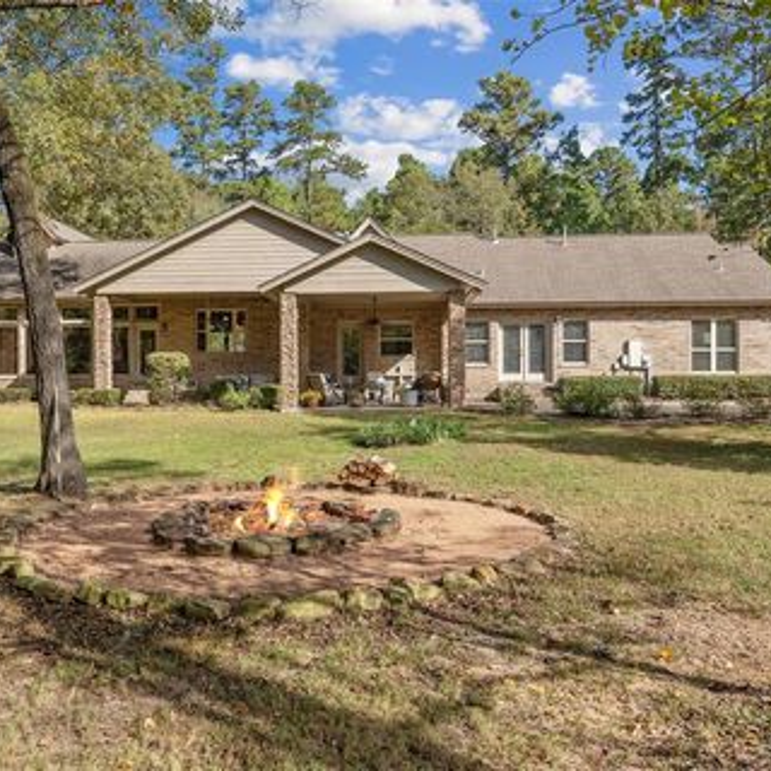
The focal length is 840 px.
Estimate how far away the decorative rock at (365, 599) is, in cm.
553.9
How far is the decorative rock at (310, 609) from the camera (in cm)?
534.8
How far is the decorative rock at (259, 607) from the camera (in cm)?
532.8
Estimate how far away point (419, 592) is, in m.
5.758
